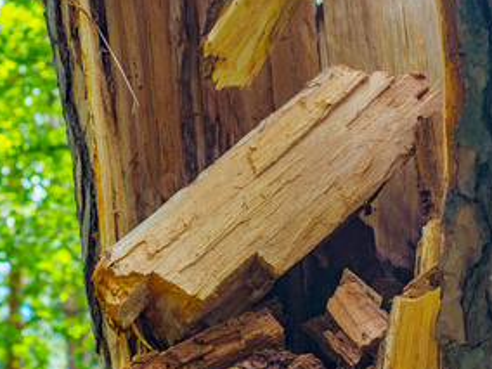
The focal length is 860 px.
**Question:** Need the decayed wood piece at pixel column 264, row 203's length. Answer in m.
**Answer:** 0.320 m

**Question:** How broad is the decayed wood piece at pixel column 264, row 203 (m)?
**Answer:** 0.102 m

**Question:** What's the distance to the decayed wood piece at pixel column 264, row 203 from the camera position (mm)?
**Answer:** 691 mm

